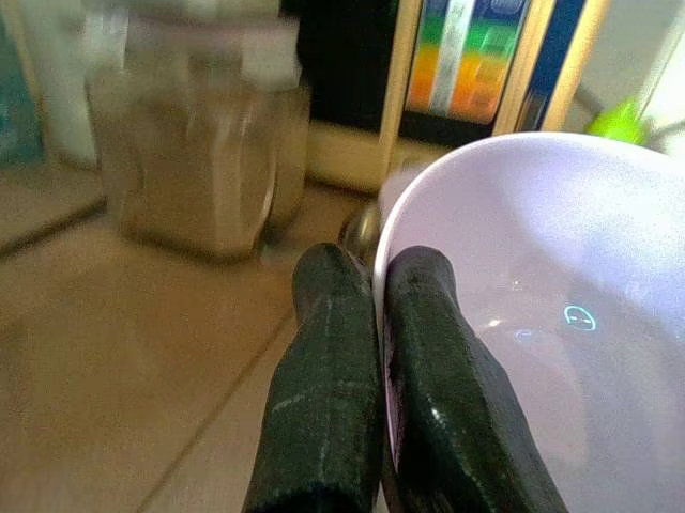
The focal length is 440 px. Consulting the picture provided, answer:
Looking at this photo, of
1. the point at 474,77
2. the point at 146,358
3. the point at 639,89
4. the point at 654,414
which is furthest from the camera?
the point at 639,89

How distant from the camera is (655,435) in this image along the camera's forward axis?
0.13m

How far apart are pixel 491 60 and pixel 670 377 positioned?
234 mm

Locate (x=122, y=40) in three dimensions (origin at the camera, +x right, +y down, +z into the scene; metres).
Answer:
(-0.113, -0.109, 0.217)

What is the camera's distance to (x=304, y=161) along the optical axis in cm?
31.8

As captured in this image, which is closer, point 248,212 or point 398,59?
point 248,212

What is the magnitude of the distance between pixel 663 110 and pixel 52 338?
0.53 m

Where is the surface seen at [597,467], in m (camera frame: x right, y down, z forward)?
(0.076, 0.065, 0.130)

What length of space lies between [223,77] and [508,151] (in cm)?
16.0

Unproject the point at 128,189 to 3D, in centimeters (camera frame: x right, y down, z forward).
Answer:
(-13.5, -4.1, 26.9)

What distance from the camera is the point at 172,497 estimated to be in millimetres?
165

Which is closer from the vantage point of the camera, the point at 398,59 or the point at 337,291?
the point at 337,291

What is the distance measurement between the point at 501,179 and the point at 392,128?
0.21 m

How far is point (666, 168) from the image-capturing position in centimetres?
13.1

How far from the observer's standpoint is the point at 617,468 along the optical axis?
0.423 ft

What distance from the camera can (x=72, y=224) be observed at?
31.0 centimetres

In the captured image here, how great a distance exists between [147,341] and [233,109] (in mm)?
133

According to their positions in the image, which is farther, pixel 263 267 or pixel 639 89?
pixel 639 89

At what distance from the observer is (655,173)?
0.13m

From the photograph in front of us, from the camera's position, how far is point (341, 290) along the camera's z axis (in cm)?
7.9

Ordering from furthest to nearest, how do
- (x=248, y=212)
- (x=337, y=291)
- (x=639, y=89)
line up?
(x=639, y=89) → (x=248, y=212) → (x=337, y=291)

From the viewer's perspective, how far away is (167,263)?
286 mm

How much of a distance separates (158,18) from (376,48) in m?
0.16
